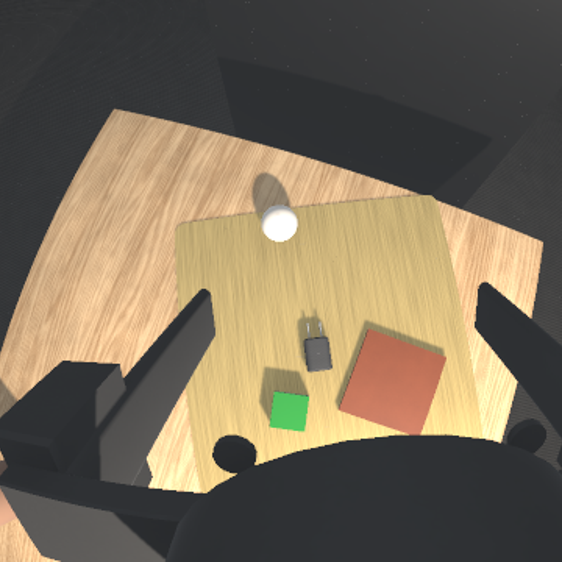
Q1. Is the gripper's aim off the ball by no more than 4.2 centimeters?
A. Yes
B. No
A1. B. No

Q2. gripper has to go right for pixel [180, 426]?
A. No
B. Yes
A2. A. No

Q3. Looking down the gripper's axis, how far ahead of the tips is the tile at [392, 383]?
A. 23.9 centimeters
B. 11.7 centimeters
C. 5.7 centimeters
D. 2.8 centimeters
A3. A. 23.9 centimeters

